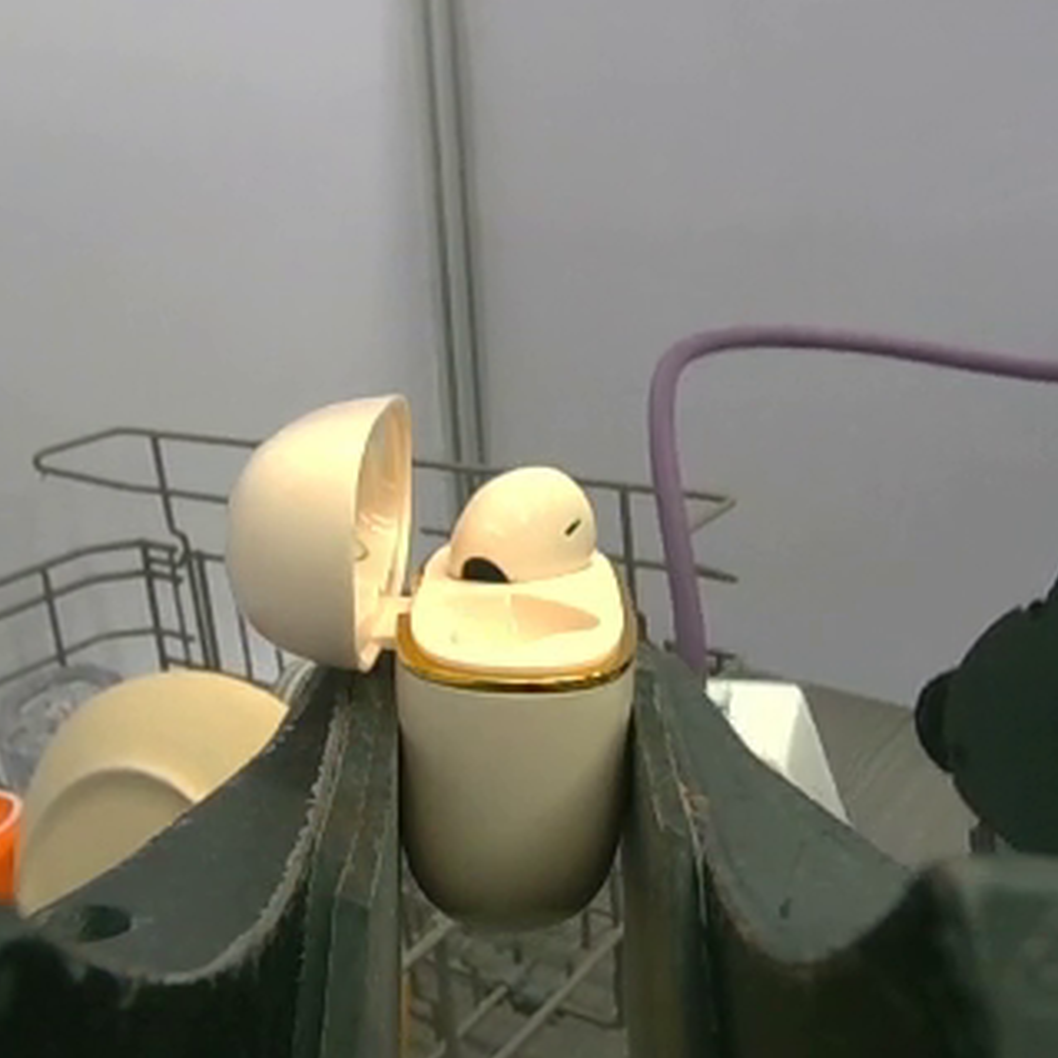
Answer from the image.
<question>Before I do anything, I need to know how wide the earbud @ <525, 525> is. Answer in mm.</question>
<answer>I'd say 15 millimetres.</answer>
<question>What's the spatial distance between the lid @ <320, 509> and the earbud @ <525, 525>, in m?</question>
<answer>0.022 metres or so.</answer>
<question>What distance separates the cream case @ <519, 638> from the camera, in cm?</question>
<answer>It's about 12.0 centimetres away.</answer>
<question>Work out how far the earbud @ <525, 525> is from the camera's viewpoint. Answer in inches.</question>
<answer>Approximately 5.3 inches.</answer>
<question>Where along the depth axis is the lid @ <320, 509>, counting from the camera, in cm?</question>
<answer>Roughly 12.4 centimetres.</answer>
